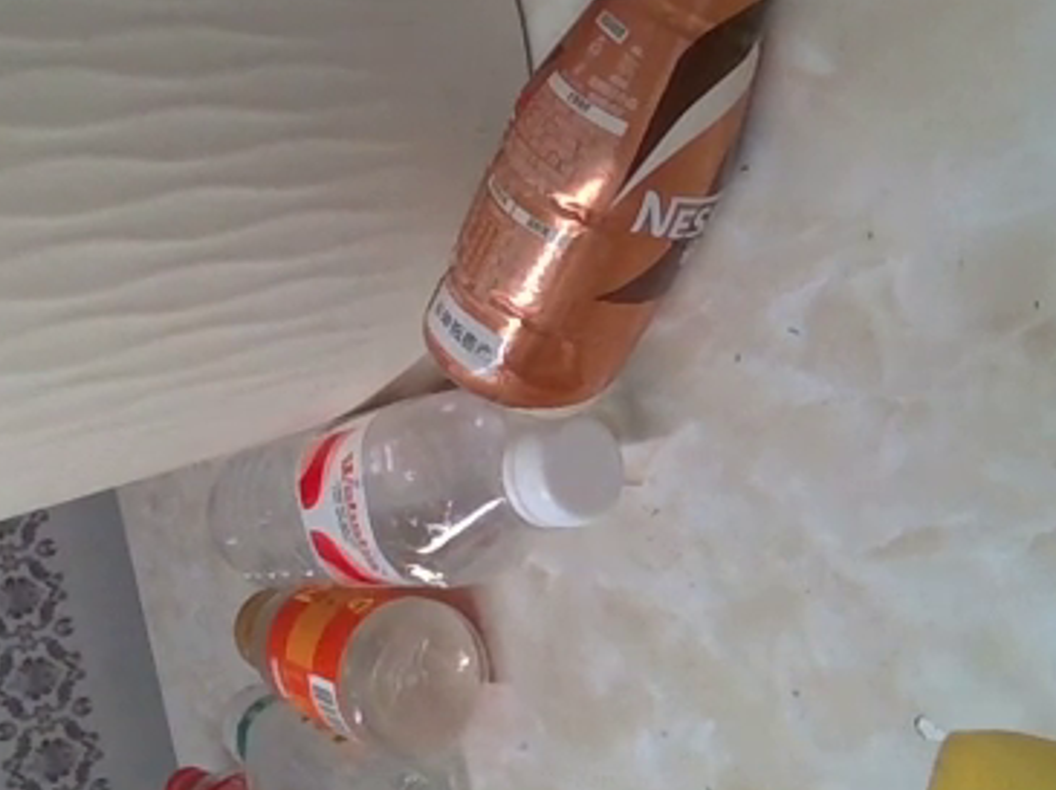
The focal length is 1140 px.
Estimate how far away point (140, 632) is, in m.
0.867
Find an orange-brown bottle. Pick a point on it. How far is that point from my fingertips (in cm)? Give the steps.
Where the fingertips would meet: pixel (378, 789), depth ≈ 9.3 cm
Orange-brown bottle: pixel (591, 204), depth ≈ 27.4 cm
Ahead = object depth - fingertip depth = 27.4 - 9.3 = 18.1 cm
Right of the fingertips ≈ 5.2 cm
Down from the fingertips ≈ -7.3 cm
Total distance = √(ahead² + right² + down²) = √(18.1² + 5.2² + (-7.3)²) = 20.2 cm
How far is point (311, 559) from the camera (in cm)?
41.2
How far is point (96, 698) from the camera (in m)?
0.841
